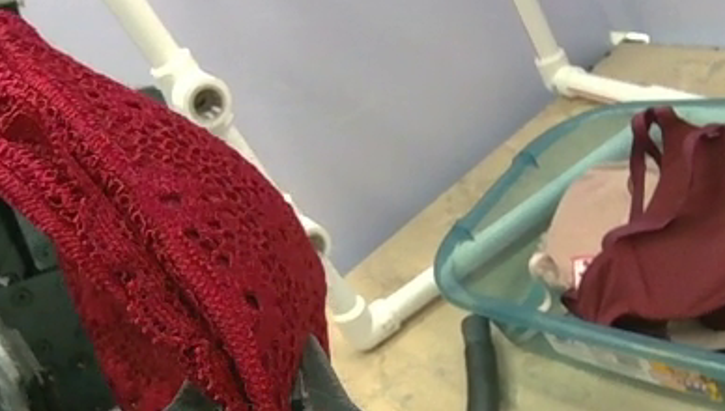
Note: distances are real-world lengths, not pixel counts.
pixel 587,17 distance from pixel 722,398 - 24.4 inches
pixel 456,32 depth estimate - 36.8 inches
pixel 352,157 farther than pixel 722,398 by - 15.2 inches
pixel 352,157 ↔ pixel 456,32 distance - 7.2 inches
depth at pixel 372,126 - 35.8 inches
